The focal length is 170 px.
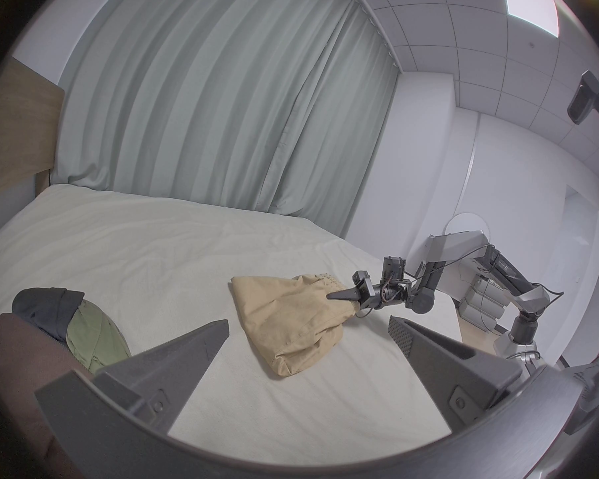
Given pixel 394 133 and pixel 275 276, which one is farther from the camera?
pixel 394 133

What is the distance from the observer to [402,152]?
5.807 feet

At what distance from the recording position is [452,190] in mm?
1884

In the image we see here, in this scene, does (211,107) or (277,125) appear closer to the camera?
(211,107)

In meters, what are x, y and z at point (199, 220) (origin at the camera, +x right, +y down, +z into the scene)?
(-0.462, -0.088, 0.726)

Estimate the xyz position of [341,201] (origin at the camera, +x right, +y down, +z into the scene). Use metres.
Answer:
(0.499, -0.449, 1.976)

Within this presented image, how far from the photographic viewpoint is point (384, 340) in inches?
14.86

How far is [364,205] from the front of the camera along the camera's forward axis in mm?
2103

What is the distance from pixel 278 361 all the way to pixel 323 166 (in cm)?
159.2

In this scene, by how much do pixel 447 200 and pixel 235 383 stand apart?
114.61 inches

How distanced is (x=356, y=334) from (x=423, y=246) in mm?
2414

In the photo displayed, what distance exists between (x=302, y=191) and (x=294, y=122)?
595 millimetres

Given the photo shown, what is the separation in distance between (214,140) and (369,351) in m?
1.228

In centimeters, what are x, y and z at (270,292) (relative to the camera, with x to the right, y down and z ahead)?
(-6.7, 12.2, 38.8)

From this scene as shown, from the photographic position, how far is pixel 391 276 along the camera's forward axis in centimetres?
39.3

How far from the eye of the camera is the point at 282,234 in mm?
970

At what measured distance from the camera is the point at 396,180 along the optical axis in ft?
6.063

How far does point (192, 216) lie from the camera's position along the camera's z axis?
0.740 m

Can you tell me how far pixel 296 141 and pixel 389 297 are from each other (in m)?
1.289

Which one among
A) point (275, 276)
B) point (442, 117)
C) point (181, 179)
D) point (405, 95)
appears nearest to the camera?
point (275, 276)

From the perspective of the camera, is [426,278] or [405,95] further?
[405,95]

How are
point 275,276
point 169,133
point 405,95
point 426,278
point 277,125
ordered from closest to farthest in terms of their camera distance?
point 426,278, point 275,276, point 169,133, point 277,125, point 405,95

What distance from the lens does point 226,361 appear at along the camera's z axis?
22.3cm
